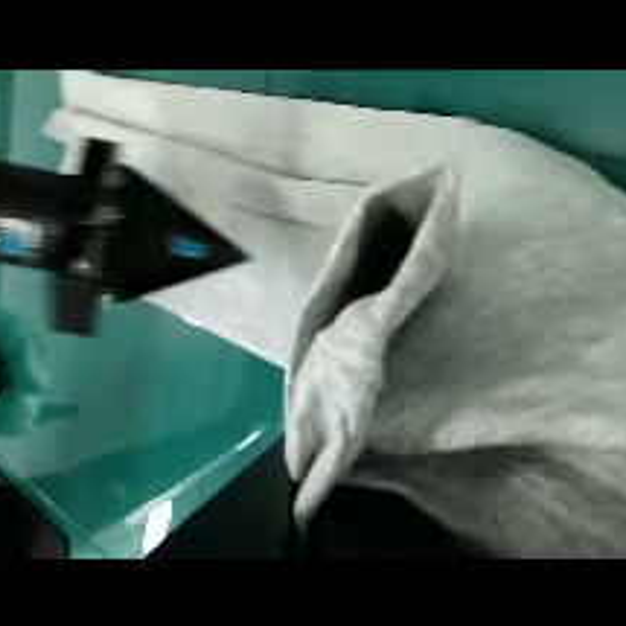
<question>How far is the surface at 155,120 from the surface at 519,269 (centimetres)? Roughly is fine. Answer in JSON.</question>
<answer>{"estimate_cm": 28}</answer>
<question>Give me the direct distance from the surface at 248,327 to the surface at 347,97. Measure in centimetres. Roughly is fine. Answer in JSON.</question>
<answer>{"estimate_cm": 16}</answer>
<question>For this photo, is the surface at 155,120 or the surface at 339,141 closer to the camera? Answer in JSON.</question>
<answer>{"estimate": "surface at 339,141"}</answer>
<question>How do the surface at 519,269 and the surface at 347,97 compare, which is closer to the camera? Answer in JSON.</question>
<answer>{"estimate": "surface at 519,269"}</answer>
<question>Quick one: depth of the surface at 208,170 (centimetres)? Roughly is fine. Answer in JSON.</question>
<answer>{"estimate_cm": 44}</answer>
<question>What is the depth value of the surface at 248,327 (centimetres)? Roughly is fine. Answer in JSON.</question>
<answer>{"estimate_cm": 44}</answer>
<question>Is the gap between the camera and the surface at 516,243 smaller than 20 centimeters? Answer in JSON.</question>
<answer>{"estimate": false}</answer>
